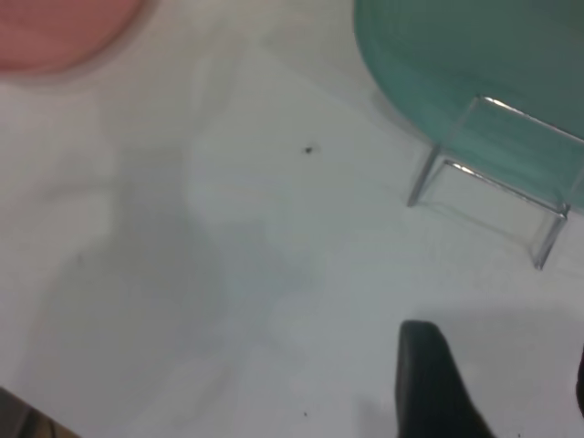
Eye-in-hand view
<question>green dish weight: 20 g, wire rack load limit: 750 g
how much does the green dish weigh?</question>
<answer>20 g</answer>
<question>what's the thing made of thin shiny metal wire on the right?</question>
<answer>a wire rack</answer>
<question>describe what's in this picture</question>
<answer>A pale tabletop with a metal wire rack next to a green round dish, part of a pinkish-red round dish in the top left corner, and dark gripper fingers at the bottom right.</answer>
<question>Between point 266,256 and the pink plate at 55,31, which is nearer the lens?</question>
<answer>point 266,256</answer>
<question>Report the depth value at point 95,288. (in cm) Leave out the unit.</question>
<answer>39.2</answer>
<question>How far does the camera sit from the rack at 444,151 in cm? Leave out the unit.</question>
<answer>34.6</answer>
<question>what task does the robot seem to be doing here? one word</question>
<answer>racking</answer>
